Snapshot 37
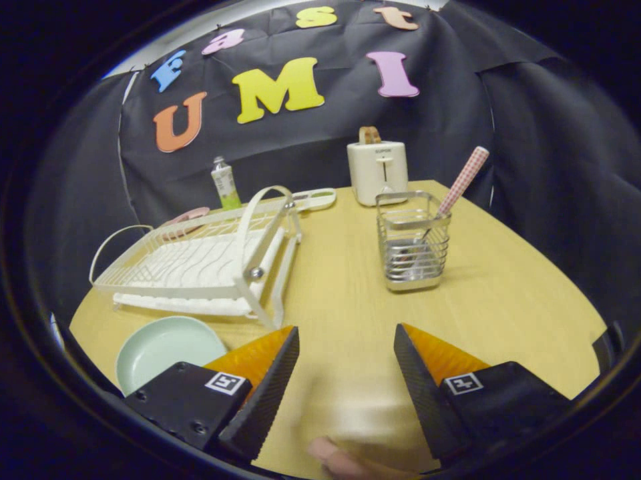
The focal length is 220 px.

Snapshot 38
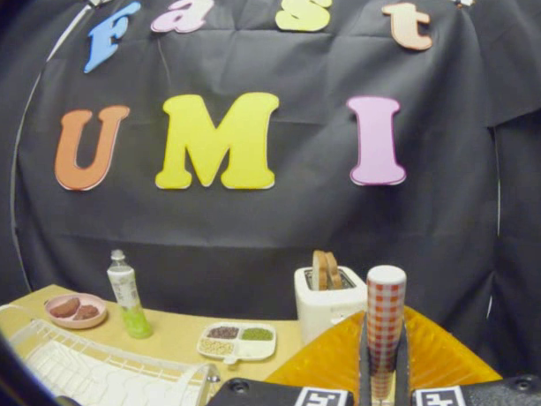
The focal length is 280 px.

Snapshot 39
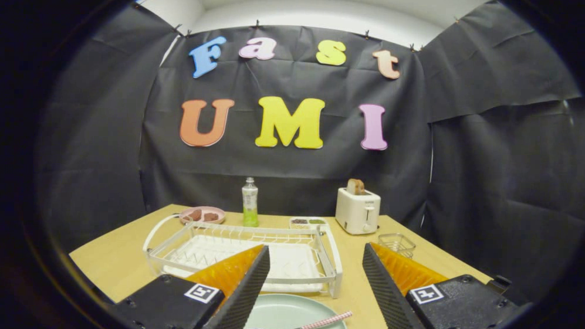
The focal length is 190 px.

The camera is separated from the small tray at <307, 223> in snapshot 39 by 72 centimeters.
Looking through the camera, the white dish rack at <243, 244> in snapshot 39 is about 49 centimeters away.
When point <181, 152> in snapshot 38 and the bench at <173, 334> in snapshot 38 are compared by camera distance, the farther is point <181, 152> in snapshot 38.
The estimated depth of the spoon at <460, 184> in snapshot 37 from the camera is 16 centimeters.
